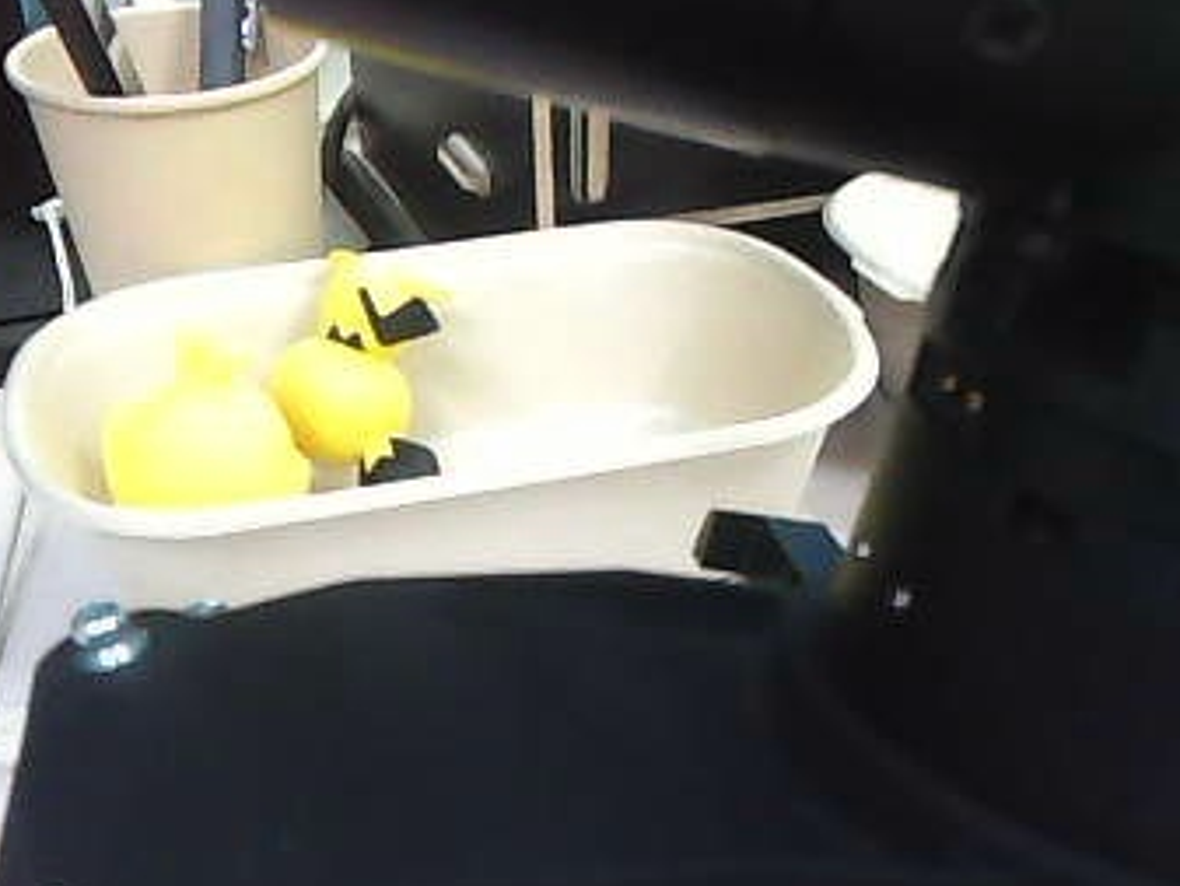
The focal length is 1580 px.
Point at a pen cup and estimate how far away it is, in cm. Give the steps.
Location: (183, 173)
Edge pixels: (46, 162), (315, 116)
Size in pixels = sqrt((315 - 46)^2 + (162 - 116)^2) = 273 px
Actual size: about 6.3 cm
Distance from the camera = focal length * actual size / size in pixels = 1580 * 6.3 / 273 = 36.5 cm
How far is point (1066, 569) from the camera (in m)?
0.119
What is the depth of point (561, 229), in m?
0.392
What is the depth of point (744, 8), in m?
0.105
